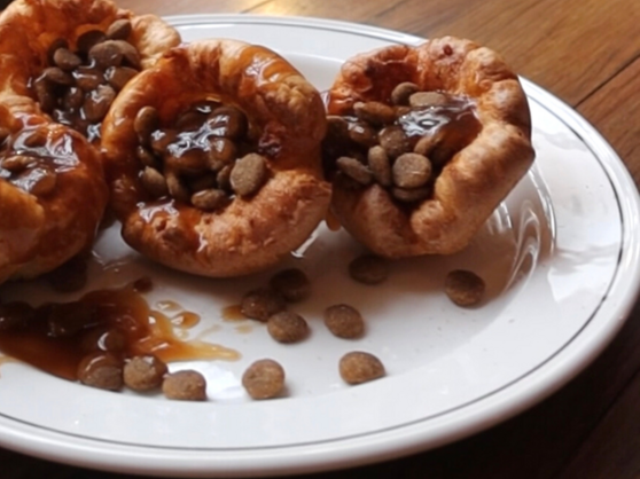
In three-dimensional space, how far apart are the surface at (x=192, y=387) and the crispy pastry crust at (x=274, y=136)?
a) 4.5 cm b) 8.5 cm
b

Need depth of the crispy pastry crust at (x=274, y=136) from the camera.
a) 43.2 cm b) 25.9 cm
a

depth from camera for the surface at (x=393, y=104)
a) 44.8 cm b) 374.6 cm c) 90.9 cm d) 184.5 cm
a

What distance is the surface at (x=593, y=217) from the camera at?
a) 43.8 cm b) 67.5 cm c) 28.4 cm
a

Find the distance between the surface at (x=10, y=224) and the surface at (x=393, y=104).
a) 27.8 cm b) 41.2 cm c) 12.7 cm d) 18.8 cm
c

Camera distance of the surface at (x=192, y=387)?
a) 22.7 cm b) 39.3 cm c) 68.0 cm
b

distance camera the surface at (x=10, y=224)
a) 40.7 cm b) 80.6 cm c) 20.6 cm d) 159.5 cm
a

